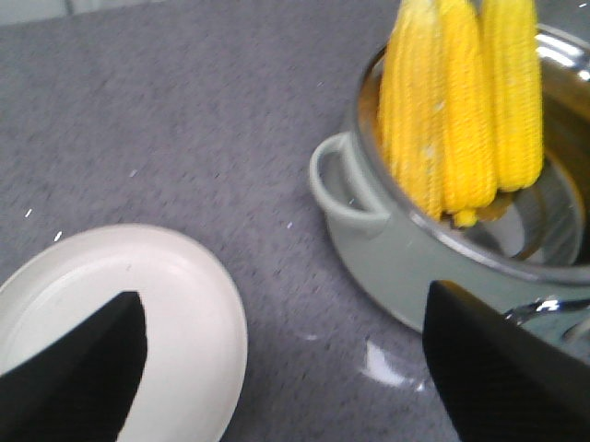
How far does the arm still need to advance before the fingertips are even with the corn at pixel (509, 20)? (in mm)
Approx. 268 mm.
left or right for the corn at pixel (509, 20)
Right.
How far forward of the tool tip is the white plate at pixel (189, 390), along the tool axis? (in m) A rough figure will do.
Approx. 0.16 m.
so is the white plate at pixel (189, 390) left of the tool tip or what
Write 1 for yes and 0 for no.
1
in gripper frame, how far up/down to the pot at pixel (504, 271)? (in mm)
Down by 62 mm.
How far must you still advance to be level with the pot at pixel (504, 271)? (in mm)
Approx. 128 mm.
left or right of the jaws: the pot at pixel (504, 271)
Right.
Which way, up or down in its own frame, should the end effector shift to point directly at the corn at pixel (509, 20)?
Up.
